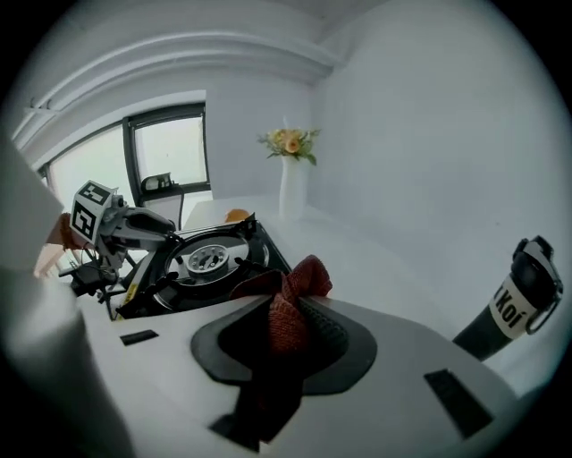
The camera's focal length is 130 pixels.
Operator: Is point [391, 300] farther from the camera than point [329, 257], or is it the other way around?
Robot: point [329, 257]
Operator: Judge whether point [349, 198] lies more than 200 cm away from the camera.
Robot: no
Operator: How much further from the camera does point [383, 145] appear to be than point [203, 282], in centimeters? Leave out the unit.
Robot: 49.2
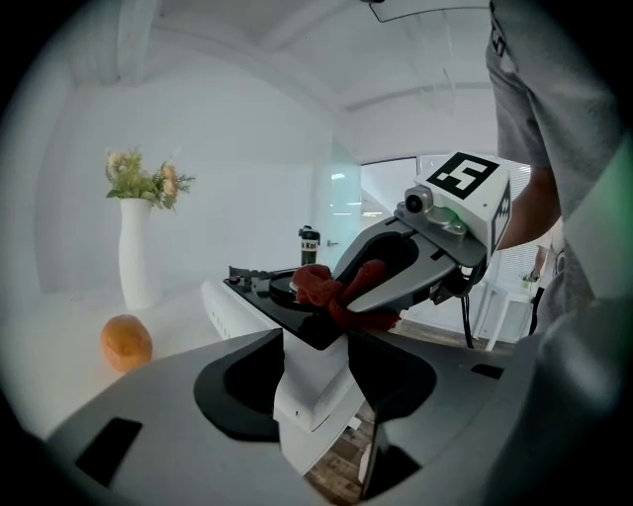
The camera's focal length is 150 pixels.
Operator: Is point [407, 285] farther from the camera than point [231, 280], or is it the other way around?
Robot: point [231, 280]
Operator: Judge whether point [272, 166] lies more than 59 cm away from the camera.
Robot: yes
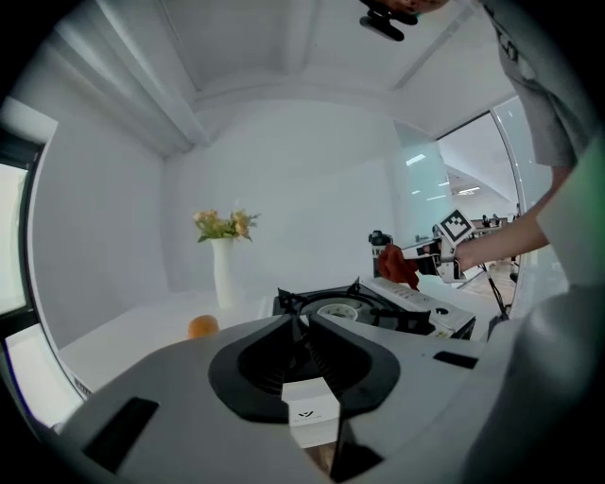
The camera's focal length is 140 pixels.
Operator: Judge whether point [244, 135] lies more than 68 cm away from the camera.
Robot: yes
